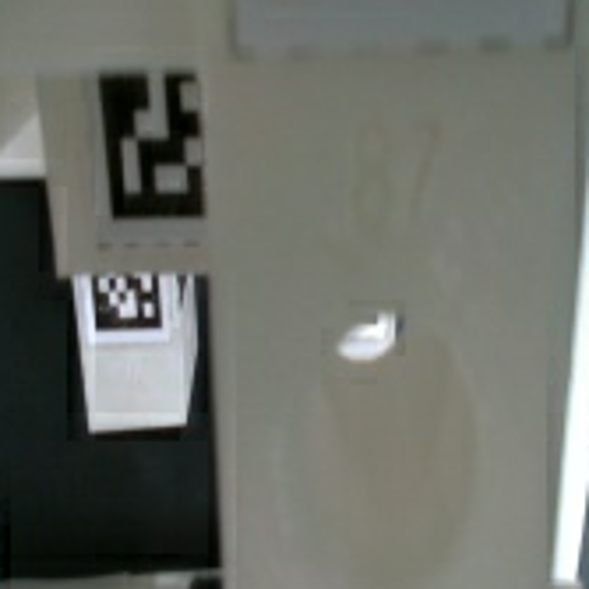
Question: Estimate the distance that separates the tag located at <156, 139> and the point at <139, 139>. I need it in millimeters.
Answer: roughly 3 mm

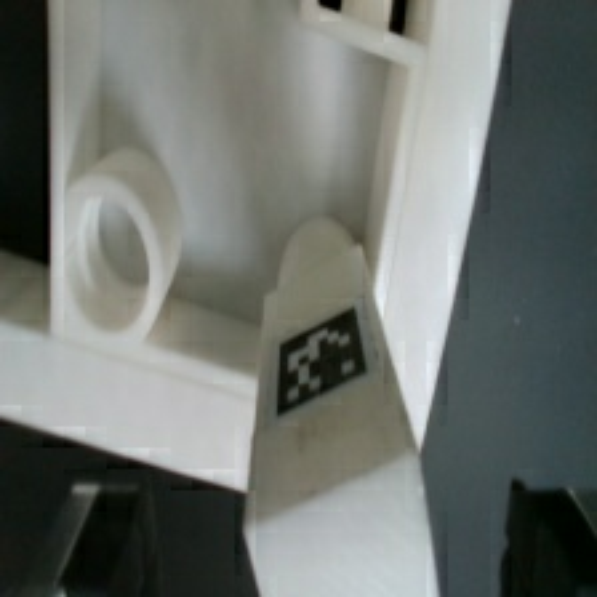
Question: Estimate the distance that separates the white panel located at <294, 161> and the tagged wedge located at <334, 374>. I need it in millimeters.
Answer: roughly 71 mm

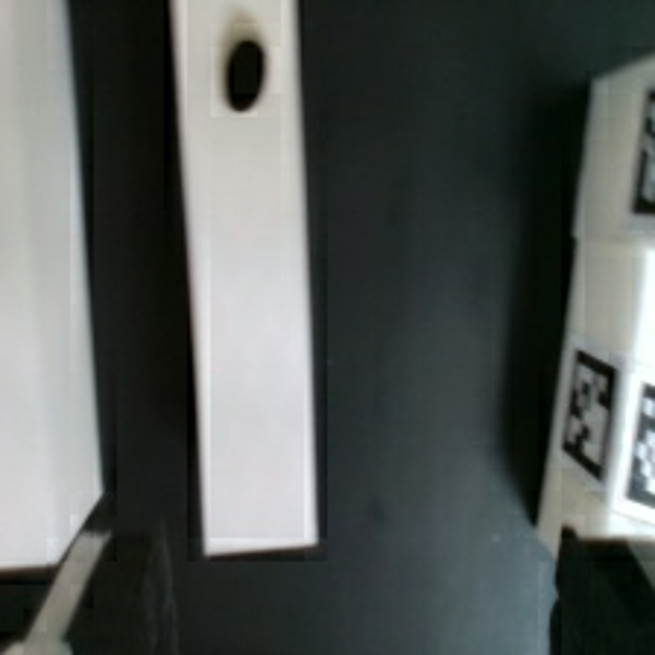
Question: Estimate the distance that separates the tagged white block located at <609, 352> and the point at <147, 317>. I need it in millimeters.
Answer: roughly 146 mm

